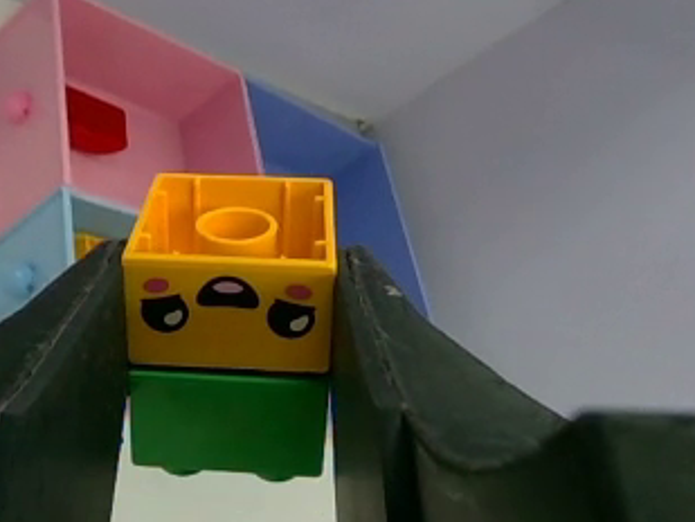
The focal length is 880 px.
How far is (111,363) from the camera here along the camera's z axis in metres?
0.12

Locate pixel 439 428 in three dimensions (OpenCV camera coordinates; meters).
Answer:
(0.008, 0.014, 0.078)

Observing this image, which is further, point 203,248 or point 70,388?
point 203,248

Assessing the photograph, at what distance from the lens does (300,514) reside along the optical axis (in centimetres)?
58.4

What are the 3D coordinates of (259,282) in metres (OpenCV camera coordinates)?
(-0.013, 0.003, 0.126)

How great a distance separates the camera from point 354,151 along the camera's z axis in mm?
742

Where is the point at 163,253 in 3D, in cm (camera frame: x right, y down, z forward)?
(-2.9, -0.1, 13.9)

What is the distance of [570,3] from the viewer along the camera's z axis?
2.719 feet

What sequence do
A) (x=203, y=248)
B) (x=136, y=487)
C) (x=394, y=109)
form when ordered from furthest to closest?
(x=394, y=109) → (x=136, y=487) → (x=203, y=248)

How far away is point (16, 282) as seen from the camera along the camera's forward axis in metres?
0.43

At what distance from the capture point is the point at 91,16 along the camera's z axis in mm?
529

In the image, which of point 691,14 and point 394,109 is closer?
point 691,14

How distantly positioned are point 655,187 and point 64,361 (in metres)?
0.73

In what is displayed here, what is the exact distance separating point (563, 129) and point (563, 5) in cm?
12.1

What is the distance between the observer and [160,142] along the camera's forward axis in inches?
24.59

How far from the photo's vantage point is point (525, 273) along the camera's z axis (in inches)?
32.48

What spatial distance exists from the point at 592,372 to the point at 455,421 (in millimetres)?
729

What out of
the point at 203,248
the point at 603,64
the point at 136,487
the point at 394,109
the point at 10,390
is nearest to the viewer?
the point at 10,390

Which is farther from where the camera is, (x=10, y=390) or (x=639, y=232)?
(x=639, y=232)

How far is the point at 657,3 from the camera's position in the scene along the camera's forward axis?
0.78 metres

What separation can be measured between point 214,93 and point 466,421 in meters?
0.57

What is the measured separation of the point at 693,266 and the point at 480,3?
0.29m

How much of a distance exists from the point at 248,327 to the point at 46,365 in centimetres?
4.2
